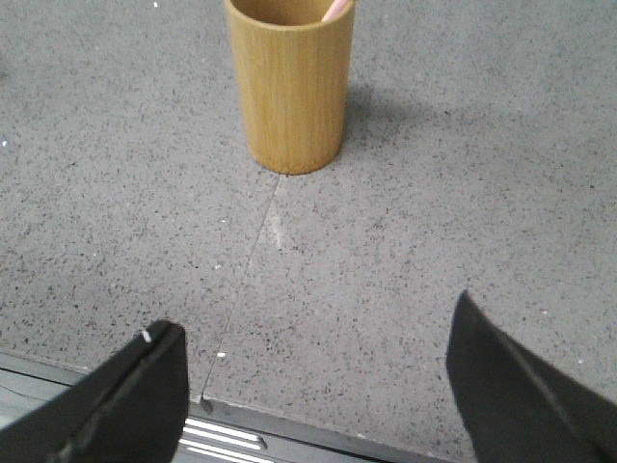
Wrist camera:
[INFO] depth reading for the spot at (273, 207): 362 mm
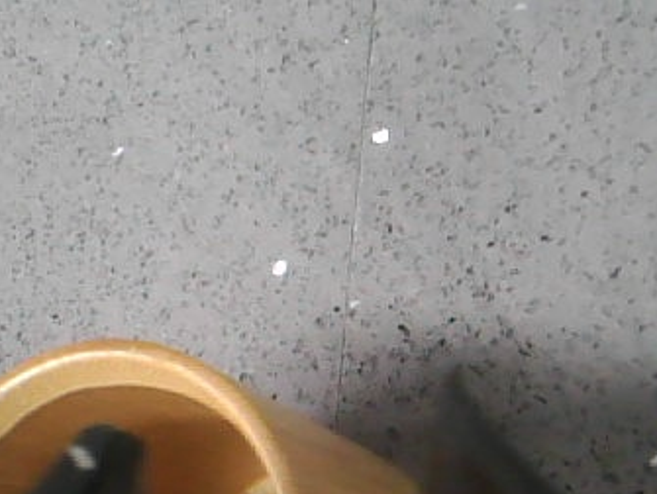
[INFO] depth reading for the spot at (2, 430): 185 mm
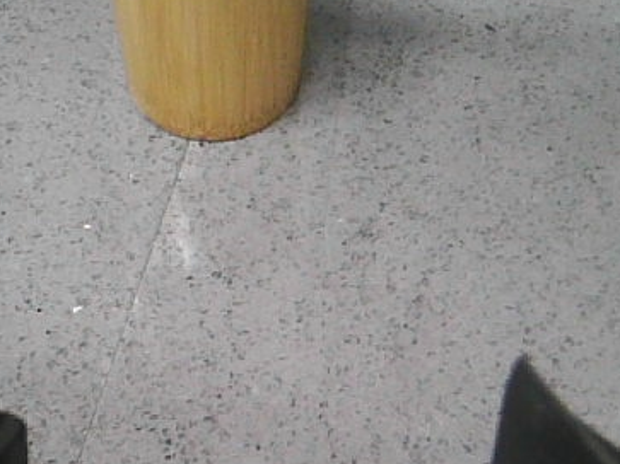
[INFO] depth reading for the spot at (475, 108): 389 mm
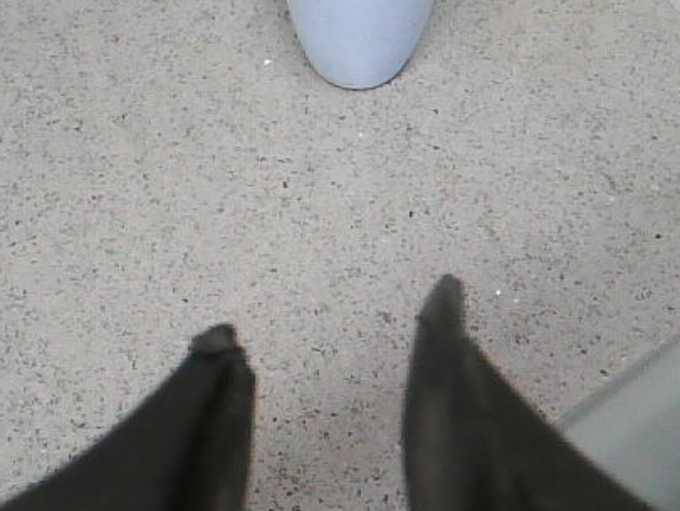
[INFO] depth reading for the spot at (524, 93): 417 mm
